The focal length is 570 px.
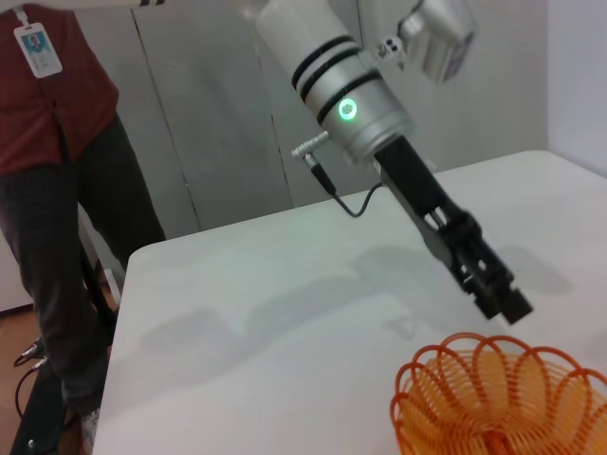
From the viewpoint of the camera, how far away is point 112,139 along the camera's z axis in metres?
1.20

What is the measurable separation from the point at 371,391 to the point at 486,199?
370mm

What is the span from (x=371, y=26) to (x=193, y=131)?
2.107ft

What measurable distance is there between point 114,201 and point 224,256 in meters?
0.63

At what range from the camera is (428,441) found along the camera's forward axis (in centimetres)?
36.6

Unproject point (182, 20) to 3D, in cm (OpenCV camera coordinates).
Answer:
(-36.8, -60.3, 167.0)

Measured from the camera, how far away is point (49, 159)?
106.7cm

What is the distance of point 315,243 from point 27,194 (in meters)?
0.64

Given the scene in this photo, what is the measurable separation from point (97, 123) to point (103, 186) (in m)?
0.14

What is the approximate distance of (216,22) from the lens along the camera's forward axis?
66.70 inches

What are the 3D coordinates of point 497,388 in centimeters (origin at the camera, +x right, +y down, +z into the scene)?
(12.8, 10.8, 39.4)

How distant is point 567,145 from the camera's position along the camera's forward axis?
2.635 ft

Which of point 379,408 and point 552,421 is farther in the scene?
point 379,408

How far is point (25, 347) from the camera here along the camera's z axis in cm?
183.4

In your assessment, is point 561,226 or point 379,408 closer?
point 379,408

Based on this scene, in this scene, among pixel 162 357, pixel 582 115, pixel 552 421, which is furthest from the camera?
pixel 582 115

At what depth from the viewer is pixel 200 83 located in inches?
69.56

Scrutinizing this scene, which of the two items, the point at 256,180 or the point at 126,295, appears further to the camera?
the point at 256,180

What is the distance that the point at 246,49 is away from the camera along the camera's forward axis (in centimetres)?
175.5

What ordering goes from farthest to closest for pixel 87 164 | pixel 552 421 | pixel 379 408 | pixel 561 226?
1. pixel 87 164
2. pixel 561 226
3. pixel 379 408
4. pixel 552 421

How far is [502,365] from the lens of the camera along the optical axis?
395mm

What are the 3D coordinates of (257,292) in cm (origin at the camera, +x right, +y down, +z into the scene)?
(-5.7, 6.9, 62.1)

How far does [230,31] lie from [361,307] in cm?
135.9
